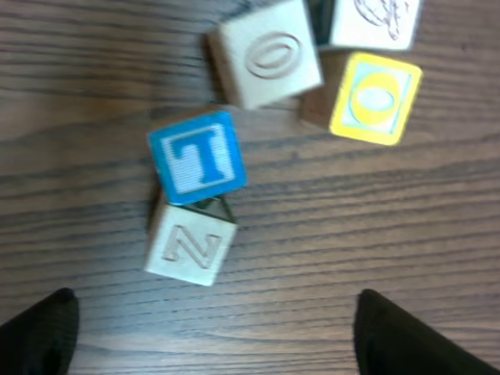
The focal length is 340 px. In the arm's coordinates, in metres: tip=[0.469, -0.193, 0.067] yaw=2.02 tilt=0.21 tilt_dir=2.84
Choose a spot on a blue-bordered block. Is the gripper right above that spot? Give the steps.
Blue-bordered block: at (195, 149)
Spot straight below the gripper: (194, 243)
Error right in the picture: about 0.000 m
Error up in the picture: about 0.038 m
Picture right, in the arm's axes = (cos(yaw), sin(yaw)) = (cos(2.02), sin(2.02)) = (-0.434, 0.901)
Picture up, in the arm's axes = (-sin(yaw), cos(yaw)) = (-0.901, -0.434)
Move = error right * picture right + error up * picture up = 0.000 * (-0.434, 0.901) + 0.038 * (-0.901, -0.434) = (-0.034, -0.016) m
Target = tip + move = (0.469, -0.193) + (-0.034, -0.016) = (0.435, -0.209) m
Distance to move = sqrt((-0.034)^2 + (-0.016)^2) = 0.038 m
Lined up (within 0.02 m)? 0.038 >= 0.02, so no
